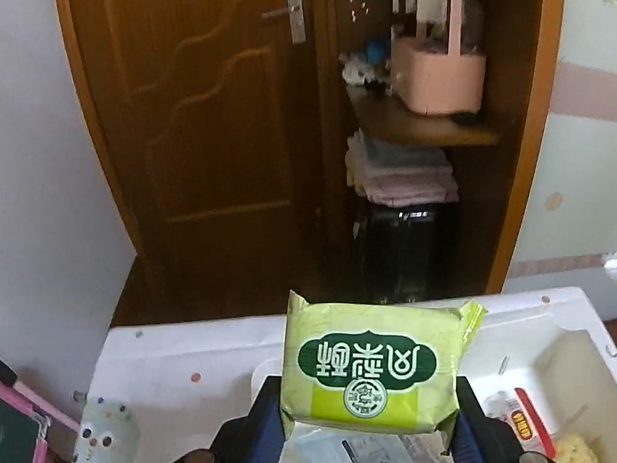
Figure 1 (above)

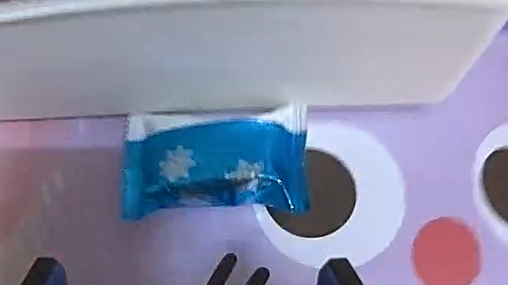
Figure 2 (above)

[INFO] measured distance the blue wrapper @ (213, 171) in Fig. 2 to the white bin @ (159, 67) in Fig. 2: 2 inches
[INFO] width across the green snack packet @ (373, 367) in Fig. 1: 2 inches
